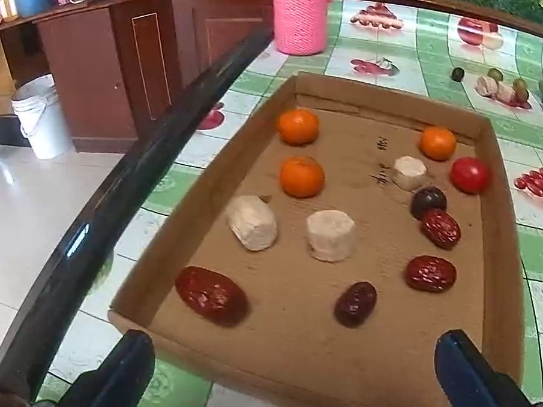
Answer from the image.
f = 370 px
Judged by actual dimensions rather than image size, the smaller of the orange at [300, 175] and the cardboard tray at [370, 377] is the orange.
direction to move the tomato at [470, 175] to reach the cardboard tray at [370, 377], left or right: left
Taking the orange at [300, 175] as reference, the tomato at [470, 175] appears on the right side in the photo.
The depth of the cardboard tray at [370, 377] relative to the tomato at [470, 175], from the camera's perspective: closer.
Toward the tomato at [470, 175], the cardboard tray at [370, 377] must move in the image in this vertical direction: up.
